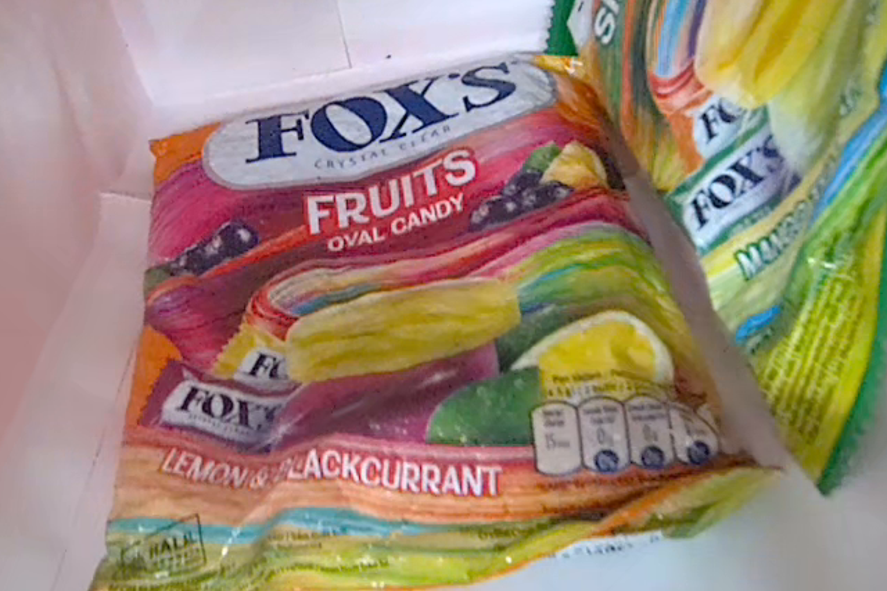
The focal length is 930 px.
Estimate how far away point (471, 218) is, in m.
0.24
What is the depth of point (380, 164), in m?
0.27
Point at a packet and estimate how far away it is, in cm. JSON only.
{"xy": [423, 394], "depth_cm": 21.0}
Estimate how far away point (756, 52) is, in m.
0.19
